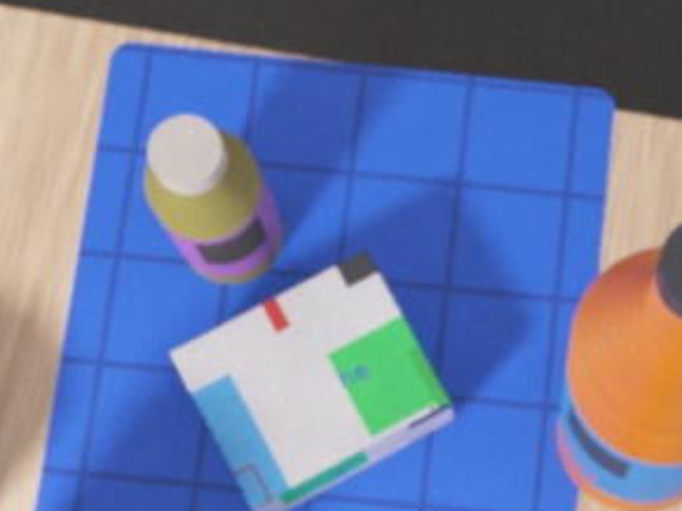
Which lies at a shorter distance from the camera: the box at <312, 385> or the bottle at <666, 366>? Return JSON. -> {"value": "bottle"}
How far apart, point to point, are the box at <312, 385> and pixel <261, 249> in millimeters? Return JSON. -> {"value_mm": 73}
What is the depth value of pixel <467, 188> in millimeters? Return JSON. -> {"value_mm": 837}
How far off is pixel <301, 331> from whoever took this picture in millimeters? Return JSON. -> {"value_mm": 778}
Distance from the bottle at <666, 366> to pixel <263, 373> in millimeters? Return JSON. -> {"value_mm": 247}
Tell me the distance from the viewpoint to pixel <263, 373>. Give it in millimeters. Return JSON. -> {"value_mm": 774}
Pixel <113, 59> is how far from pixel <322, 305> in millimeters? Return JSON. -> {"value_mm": 179}
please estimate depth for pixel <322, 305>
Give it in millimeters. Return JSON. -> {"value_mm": 780}
